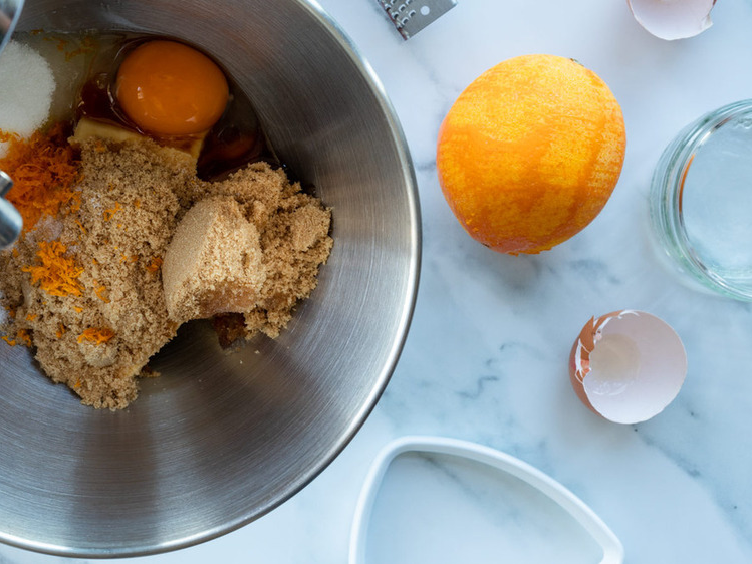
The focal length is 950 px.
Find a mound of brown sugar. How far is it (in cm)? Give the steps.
Pixel: (123, 256)
Opposite edges: (6, 307), (316, 199)
Apparent size = √((316 - 6)² + (307 - 199)²) = 328 px
Actual size ≈ 12.2 cm
Depth = focal length · actual size / apparent size = 950 · 12.2 / 328 = 35.3 cm
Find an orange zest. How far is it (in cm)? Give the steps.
Pixel: (39, 173)
Opposite edges: (30, 230), (42, 131)
Apparent size = √((42 - 30)² + (230 - 131)²) = 100 px
Actual size ≈ 3.7 cm
Depth = focal length · actual size / apparent size = 950 · 3.7 / 100 = 35.1 cm
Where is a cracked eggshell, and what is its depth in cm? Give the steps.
Pixel: (628, 365)
Opposite edges: (569, 371), (687, 360)
Apparent size = √((687 - 569)² + (371 - 360)²) = 119 px
Actual size ≈ 4.7 cm
Depth = focal length · actual size / apparent size = 950 · 4.7 / 119 = 37.5 cm
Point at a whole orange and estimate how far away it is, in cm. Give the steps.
Pixel: (531, 154)
Opposite edges: (479, 240), (581, 65)
Apparent size = √((581 - 479)² + (240 - 65)²) = 203 px
Actual size ≈ 7.0 cm
Depth = focal length · actual size / apparent size = 950 · 7.0 / 203 = 32.8 cm
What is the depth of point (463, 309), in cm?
38.0
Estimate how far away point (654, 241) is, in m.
0.383
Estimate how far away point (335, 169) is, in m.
0.350
